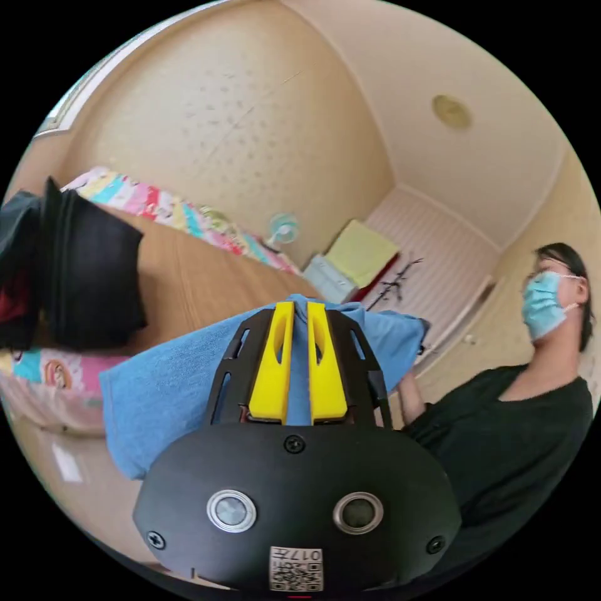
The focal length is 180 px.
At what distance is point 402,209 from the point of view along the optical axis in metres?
3.030

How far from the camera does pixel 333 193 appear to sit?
8.224ft

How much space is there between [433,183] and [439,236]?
104.7 centimetres

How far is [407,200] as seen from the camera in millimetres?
2969

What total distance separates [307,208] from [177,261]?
7.428ft

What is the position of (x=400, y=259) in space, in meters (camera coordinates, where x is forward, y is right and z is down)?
(3.006, 1.847, -0.915)

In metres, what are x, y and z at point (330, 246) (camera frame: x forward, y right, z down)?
(3.433, 0.526, -1.225)

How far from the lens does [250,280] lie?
1148 mm

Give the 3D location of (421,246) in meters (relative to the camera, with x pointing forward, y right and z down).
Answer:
(2.823, 2.231, -1.167)

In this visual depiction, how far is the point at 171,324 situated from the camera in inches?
19.22

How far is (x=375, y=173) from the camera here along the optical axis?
259.9 cm

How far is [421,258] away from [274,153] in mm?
2958

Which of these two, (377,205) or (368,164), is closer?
(368,164)

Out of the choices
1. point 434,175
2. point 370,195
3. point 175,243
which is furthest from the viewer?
point 370,195

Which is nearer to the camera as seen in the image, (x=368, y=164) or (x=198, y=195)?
(x=198, y=195)

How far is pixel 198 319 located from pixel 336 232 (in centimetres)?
319.7

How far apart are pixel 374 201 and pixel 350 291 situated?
2042mm

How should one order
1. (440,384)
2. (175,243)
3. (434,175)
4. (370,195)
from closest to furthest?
1. (175,243)
2. (440,384)
3. (434,175)
4. (370,195)

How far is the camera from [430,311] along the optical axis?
8.799ft

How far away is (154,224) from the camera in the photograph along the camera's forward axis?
0.775 m

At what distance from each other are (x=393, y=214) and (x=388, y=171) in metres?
0.926

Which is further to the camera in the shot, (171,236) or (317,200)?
(317,200)

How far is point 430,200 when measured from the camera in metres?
2.709
